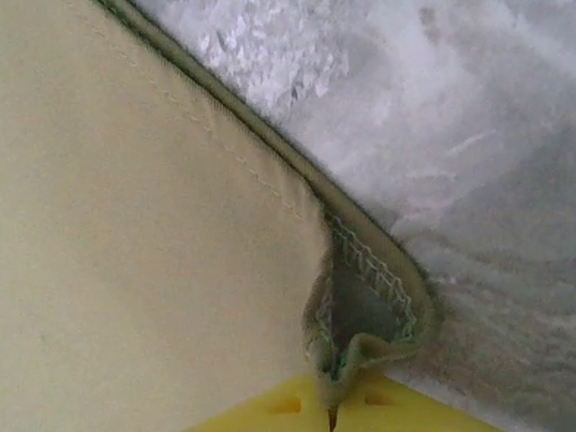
<question>How far is point column 342, row 230 from me, looking through this camera?
[A] 55 millimetres
[B] 98 millimetres</question>
<answer>[B] 98 millimetres</answer>
<question>How far is point column 135, row 157 beyond point column 544, row 322 as seen from the camera?
[A] 43 millimetres
[B] 22 millimetres
[C] 84 millimetres</question>
<answer>[A] 43 millimetres</answer>
<question>Estimate the real-world distance between point column 238, row 76 and point column 57, row 25.
[A] 50 millimetres
[B] 72 millimetres</question>
<answer>[A] 50 millimetres</answer>
<question>Quick one: depth of point column 282, row 10?
[A] 258 millimetres
[B] 54 millimetres
[C] 92 millimetres
[D] 154 millimetres</question>
<answer>[C] 92 millimetres</answer>
<question>What's the straight distance from point column 282, row 10 over to point column 342, row 230?
[A] 38 millimetres
[B] 23 millimetres
[C] 63 millimetres</question>
<answer>[A] 38 millimetres</answer>
<question>Need depth of point column 57, row 25 from the camera.
[A] 414 millimetres
[B] 69 millimetres
[C] 126 millimetres
[D] 228 millimetres</question>
<answer>[C] 126 millimetres</answer>
<question>How far into the scene is point column 238, row 76, counting from the camera?
[A] 415 millimetres
[B] 102 millimetres
[C] 839 millimetres
[D] 206 millimetres</question>
<answer>[B] 102 millimetres</answer>
<question>Distance of point column 374, row 346 from the lens?
[A] 94 millimetres
[B] 152 millimetres
[C] 58 millimetres
[D] 248 millimetres</question>
<answer>[A] 94 millimetres</answer>
